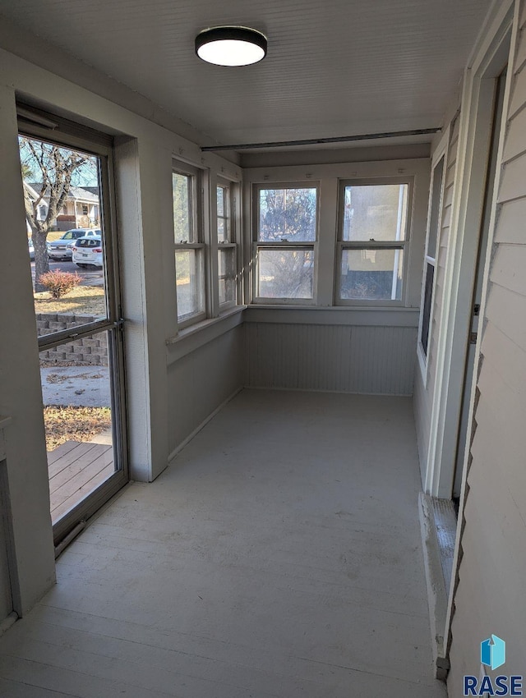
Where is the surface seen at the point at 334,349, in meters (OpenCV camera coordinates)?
(0.76, 0.00, 4.66)

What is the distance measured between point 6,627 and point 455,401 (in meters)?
2.32

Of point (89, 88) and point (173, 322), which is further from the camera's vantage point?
point (173, 322)

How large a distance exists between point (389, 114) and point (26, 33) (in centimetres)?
223

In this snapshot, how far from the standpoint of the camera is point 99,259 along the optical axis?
8.32 ft

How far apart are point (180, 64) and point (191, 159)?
47.0 inches

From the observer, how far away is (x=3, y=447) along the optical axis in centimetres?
172

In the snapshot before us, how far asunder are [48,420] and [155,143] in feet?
5.81

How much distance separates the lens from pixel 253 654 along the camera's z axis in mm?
1679

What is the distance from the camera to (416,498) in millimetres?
2732

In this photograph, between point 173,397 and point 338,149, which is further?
point 338,149

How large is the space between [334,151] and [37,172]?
3.01 metres

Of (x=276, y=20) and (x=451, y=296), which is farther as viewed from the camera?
(x=451, y=296)

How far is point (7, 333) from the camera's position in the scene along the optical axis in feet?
5.62

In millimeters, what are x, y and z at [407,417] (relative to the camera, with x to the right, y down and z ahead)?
(1323, 630, 4043)

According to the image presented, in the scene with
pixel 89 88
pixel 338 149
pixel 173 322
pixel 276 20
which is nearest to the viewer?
pixel 276 20

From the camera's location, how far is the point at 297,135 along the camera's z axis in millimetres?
3629

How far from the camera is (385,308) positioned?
4422 millimetres

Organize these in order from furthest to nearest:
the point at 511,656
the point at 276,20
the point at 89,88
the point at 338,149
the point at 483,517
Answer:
the point at 338,149
the point at 89,88
the point at 276,20
the point at 483,517
the point at 511,656

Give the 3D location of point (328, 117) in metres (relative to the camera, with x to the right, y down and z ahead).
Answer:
(0.46, -1.62, 3.08)

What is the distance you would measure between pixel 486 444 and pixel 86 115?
221cm

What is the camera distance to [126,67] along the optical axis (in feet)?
7.10

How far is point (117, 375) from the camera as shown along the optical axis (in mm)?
2754
